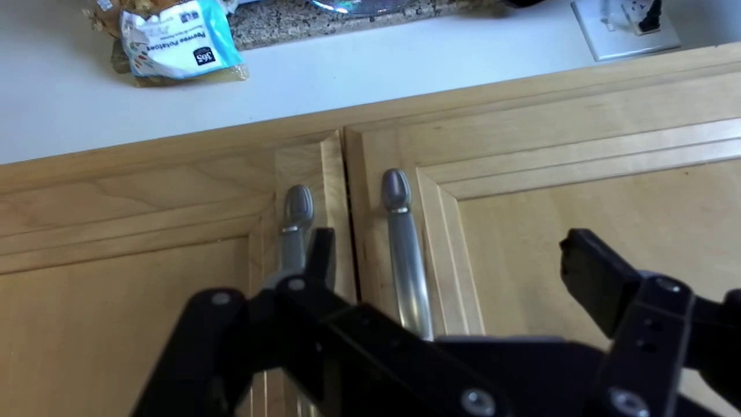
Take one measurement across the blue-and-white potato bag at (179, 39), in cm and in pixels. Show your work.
True size ≈ 15.9 cm
Endpoints: (124, 49), (229, 32)
Size in the image = sqrt((229 - 124)^2 + (49 - 32)^2) = 106 px
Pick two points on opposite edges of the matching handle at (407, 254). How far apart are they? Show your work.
True size ≈ 1.4 cm
Endpoints: (391, 257), (421, 253)
Size in the image = sqrt((421 - 391)^2 + (257 - 253)^2) = 30 px
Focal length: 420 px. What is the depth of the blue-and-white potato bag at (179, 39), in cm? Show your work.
Distance from the camera = focal length * true size / size in the image = 420 * 15.9 / 106 = 63.0 cm
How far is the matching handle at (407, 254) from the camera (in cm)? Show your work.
Distance from the camera = focal length * true size / size in the image = 420 * 1.4 / 30 = 19.6 cm
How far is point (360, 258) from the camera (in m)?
0.22
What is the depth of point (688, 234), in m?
0.21
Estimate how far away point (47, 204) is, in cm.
25.2
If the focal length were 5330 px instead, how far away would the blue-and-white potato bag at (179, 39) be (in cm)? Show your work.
Distance from the camera = focal length * true size / size in the image = 5330 * 15.9 / 106 = 799.5 cm
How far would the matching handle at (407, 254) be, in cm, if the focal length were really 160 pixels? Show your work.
Distance from the camera = focal length * true size / size in the image = 160 * 1.4 / 30 = 7.5 cm
